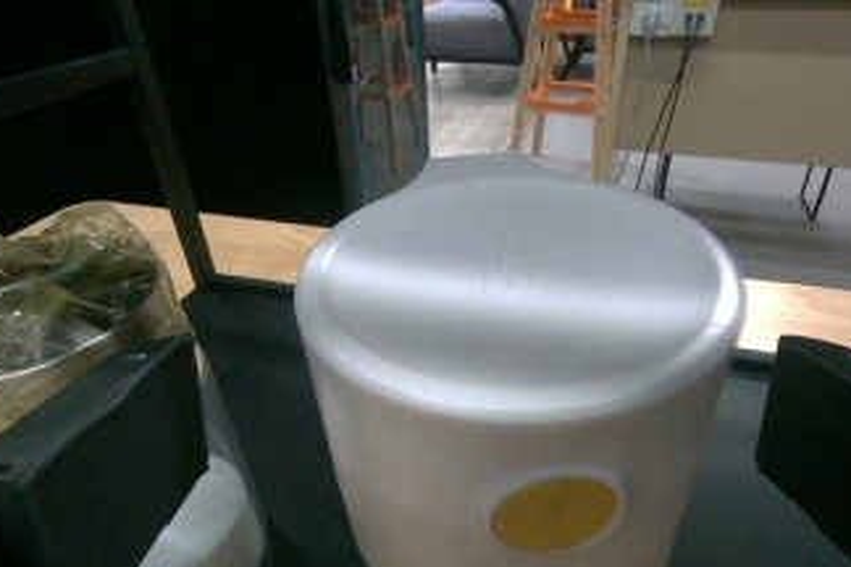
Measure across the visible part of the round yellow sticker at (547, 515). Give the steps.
Real size ≈ 1.4 cm
Endpoints: (495, 515), (613, 515)
Apparent size = 613 − 495 = 118 px
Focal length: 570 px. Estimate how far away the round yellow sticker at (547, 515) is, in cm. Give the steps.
Depth = focal length × real size / apparent size = 570 × 1.4 / 118 = 6.8 cm
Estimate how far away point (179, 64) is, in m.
1.228
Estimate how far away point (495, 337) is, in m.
0.066
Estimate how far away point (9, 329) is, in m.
0.108
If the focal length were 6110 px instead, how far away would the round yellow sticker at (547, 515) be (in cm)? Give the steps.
Depth = focal length × real size / apparent size = 6110 × 1.4 / 118 = 72.5 cm
